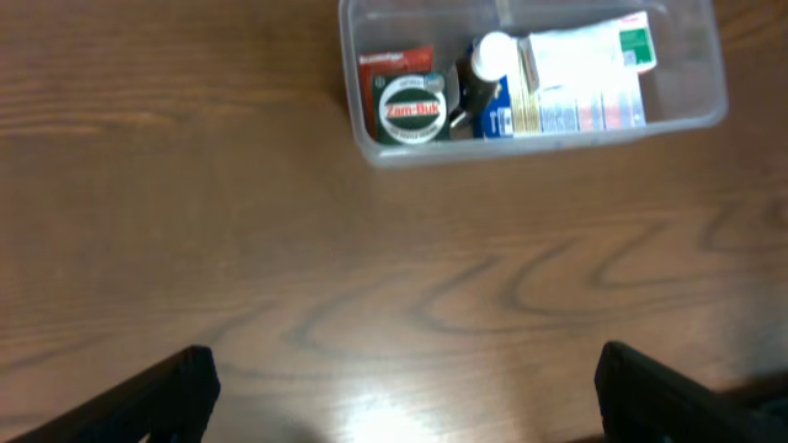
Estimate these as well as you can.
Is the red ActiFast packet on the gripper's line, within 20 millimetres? no
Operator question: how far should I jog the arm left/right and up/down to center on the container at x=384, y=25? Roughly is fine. left 11 millimetres, then up 74 millimetres
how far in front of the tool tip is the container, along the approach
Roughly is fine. 309 millimetres
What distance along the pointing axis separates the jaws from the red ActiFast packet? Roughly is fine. 314 millimetres
